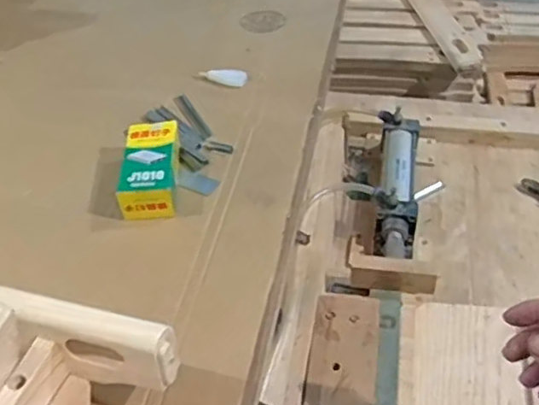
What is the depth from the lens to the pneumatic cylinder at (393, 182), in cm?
97.6
